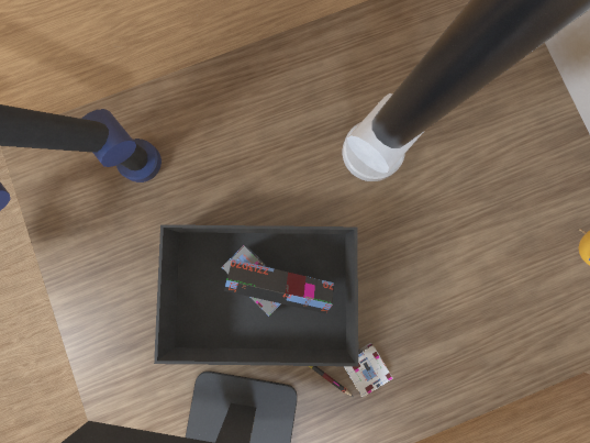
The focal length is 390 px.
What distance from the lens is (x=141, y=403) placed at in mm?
831

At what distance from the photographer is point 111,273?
859 mm

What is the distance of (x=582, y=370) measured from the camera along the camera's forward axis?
2.823 feet

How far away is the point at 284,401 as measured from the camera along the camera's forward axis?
0.829 meters

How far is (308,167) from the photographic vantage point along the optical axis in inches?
35.18

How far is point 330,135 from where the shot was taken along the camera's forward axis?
2.961ft

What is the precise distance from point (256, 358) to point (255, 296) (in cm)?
12.0

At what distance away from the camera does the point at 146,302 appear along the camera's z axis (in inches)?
33.61

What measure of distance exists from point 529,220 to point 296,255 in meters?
0.526

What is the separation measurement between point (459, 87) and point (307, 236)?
1.600 feet

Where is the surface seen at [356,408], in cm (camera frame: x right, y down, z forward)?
(13.0, 39.7, 84.1)

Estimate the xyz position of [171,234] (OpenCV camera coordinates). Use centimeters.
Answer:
(-25.6, 2.7, 81.0)

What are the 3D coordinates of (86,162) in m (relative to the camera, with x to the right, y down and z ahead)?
(-0.476, -0.135, 0.883)

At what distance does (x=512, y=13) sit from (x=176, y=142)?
28.43 inches

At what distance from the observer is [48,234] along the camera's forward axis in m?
0.864

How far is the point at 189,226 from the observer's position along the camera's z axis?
0.753 meters
